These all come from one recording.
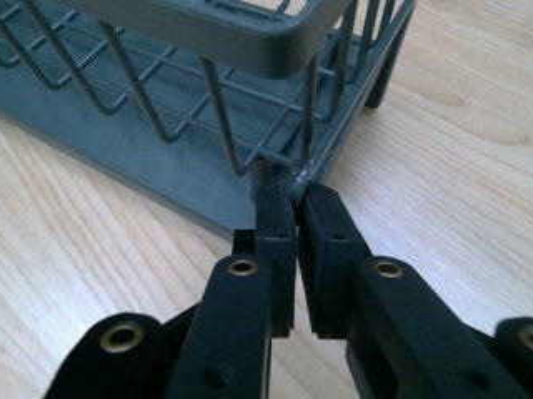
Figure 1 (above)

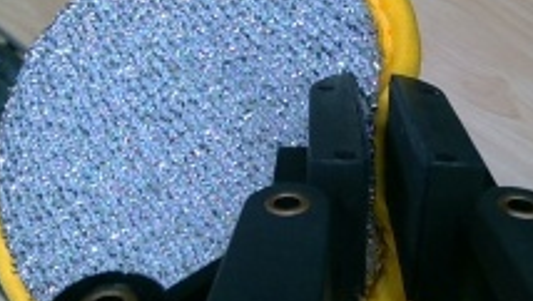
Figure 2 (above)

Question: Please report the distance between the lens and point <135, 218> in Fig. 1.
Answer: 16.0 centimetres, roughly.

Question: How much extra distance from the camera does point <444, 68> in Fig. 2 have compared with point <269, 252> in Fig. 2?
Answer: By about 26.2 centimetres.

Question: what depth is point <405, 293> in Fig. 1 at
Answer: Somewhere near 6.4 centimetres.

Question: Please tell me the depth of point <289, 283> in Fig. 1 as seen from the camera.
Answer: Roughly 7.9 centimetres from the viewpoint.

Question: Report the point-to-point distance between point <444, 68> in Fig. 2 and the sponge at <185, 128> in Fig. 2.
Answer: I get 24.6 centimetres.

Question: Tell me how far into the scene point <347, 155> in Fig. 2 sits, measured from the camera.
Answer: About 7.7 centimetres from the camera.

